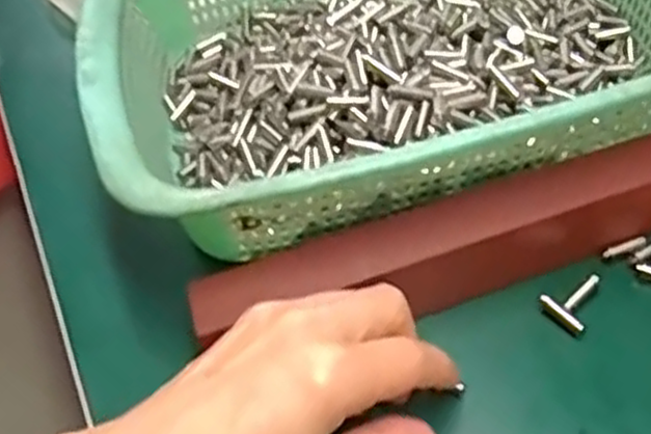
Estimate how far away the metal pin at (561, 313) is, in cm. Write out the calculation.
Opposite edges: (539, 297), (582, 333)
Physical span ≈ 2.3 cm
Apparent span = √((582 − 539)² + (333 − 297)²) = 56 px
Focal length ≈ 760 px
Distance = focal length × physical span ÷ apparent span = 760 × 2.3 ÷ 56 = 31.2 cm
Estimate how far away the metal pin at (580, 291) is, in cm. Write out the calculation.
Opposite edges: (599, 275), (565, 310)
Physical span ≈ 2.0 cm
Apparent span = √((599 − 565)² + (310 − 275)²) = 49 px
Distance = focal length × physical span ÷ apparent span = 760 × 2.0 ÷ 49 = 31.0 cm
